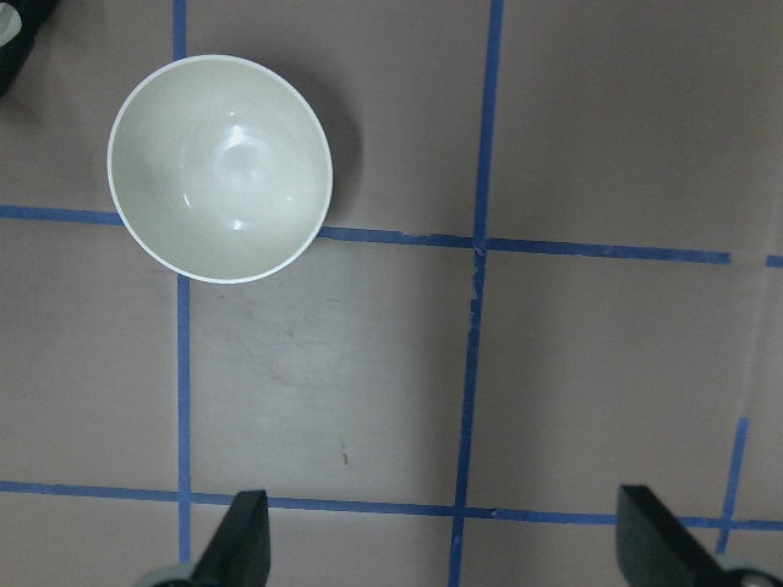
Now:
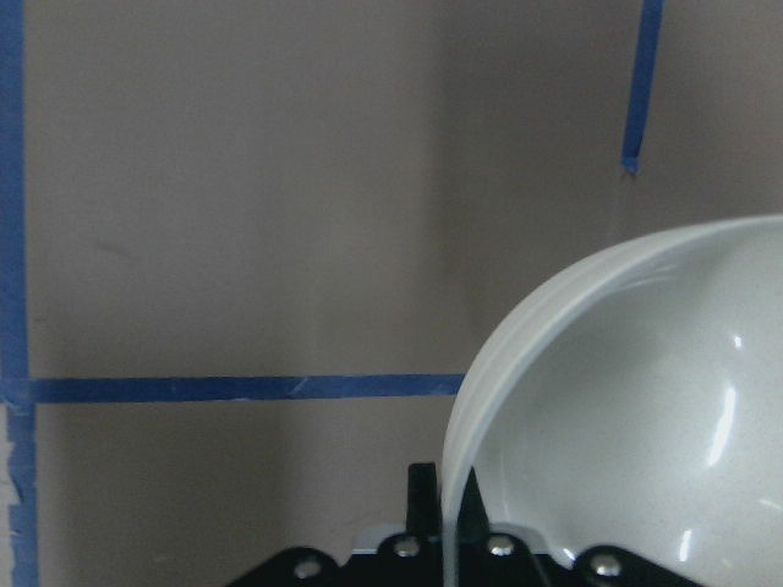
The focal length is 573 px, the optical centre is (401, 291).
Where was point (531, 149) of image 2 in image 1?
[703, 73]
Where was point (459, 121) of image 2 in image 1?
[660, 56]
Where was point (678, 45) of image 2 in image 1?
out of view
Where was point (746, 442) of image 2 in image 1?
out of view
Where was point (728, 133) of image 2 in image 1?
out of view
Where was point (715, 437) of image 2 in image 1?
out of view
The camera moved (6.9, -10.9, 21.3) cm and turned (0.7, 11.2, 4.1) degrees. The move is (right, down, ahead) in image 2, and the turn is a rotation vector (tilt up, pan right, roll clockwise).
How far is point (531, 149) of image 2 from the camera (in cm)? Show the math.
In image 1: (703, 73)
Lens distortion: small
With the camera's turn undone = (703, 73) rotated by (-0.7, -11.2, -4.1) degrees = (557, 81)
Shift in y = 81 - 149 = -68 px
Pixels from centre = 81 - 291 = -210 px
Depth = (focal length * move down - pixels from centre * move ahead) / shift = (573 * (-10.9) - (-210) * 21.3) / (-68) = (-6245.7 - (-4473)) / (-68) = -1772.7 / (-68) = 26.1 cm
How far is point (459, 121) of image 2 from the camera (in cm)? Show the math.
In image 1: (660, 56)
Lens distortion: small
With the camera's turn undone = (660, 56) rotated by (-0.7, -11.2, -4.1) degrees = (518, 65)
Shift in x = 518 - 459 = 59 px
Pixels from centre = 518 - 401 = 117 px
Depth = (focal length * move right - pixels from centre * move ahead) / shift = (573 * 6.9 - 117 * 21.3) / 59 = (3953.7 - 2492.1) / 59 = 1461.6 / 59 = 24.8 cm
